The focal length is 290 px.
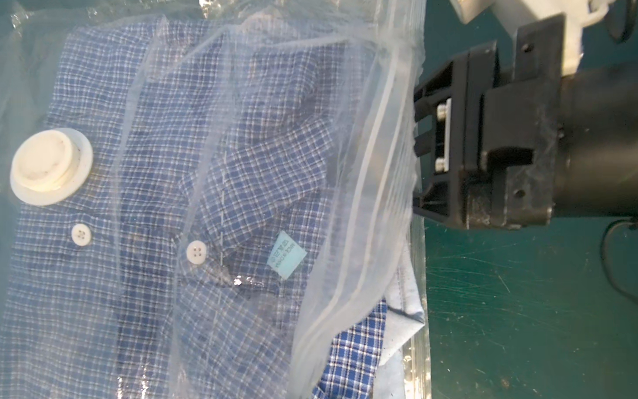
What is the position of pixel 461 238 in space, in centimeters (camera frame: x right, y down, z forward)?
(10.5, 2.8, 22.8)

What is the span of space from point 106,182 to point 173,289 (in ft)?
0.308

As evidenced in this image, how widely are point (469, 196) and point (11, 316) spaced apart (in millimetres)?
300

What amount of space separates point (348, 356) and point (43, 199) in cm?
24.5

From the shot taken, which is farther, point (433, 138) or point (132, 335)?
point (132, 335)

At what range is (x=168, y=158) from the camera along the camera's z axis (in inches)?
8.32

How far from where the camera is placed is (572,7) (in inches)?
5.44

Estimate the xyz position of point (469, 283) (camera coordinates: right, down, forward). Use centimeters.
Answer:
(10.8, 5.8, 22.1)

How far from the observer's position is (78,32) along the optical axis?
10.44 inches

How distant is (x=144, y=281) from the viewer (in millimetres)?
193

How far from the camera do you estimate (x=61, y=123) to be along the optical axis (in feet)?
0.742

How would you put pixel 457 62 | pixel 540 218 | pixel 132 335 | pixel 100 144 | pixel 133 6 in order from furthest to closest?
pixel 133 6
pixel 100 144
pixel 132 335
pixel 457 62
pixel 540 218

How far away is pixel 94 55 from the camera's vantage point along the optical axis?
25.6 centimetres

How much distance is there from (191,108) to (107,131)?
71 mm

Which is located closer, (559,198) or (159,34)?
(559,198)

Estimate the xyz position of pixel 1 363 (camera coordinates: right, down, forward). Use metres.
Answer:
(-0.227, 0.109, 0.178)

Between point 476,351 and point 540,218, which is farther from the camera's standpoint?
point 476,351

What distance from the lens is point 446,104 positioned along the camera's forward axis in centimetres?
14.6

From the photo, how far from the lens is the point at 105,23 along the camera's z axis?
0.261 meters

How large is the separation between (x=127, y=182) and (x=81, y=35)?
0.164 m

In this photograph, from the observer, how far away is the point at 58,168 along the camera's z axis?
19.9 centimetres

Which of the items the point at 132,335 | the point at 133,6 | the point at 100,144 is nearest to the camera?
the point at 132,335

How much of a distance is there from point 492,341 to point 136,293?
9.99 inches
